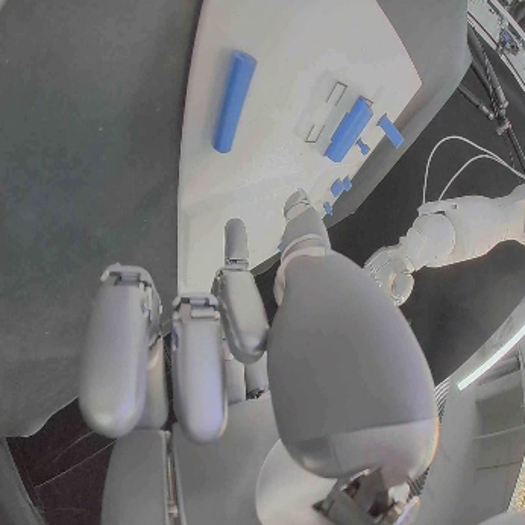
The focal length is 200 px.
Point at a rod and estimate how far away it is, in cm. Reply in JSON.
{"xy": [234, 100], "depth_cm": 9.4}
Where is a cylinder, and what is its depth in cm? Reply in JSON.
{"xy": [348, 129], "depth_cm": 17.6}
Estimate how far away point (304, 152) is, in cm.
21.1
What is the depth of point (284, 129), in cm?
16.2
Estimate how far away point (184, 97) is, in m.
0.090
